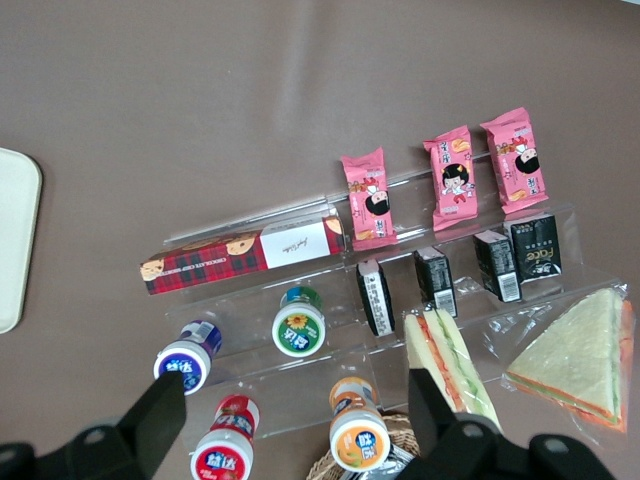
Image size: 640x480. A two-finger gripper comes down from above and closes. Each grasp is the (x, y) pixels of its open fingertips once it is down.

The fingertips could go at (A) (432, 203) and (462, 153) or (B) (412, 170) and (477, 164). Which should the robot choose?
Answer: B

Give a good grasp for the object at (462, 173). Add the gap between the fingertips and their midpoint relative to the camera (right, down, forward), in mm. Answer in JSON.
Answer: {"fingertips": [[419, 183], [475, 173]], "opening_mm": 76, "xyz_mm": [162, -82, 509]}

